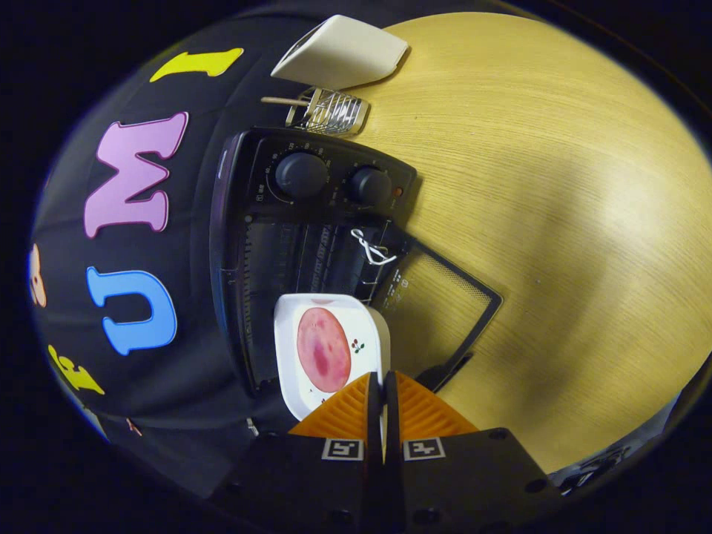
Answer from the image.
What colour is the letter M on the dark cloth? The letter M is pinkish purple.
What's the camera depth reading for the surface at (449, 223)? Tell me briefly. That's 0.230 metres.
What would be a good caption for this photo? A gripper with orange fingers holds a white dish by an open black toaster oven.
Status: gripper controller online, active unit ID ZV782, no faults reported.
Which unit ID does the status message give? ZV782
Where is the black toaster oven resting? It is resting on the light wooden table.
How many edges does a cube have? Twelve edges
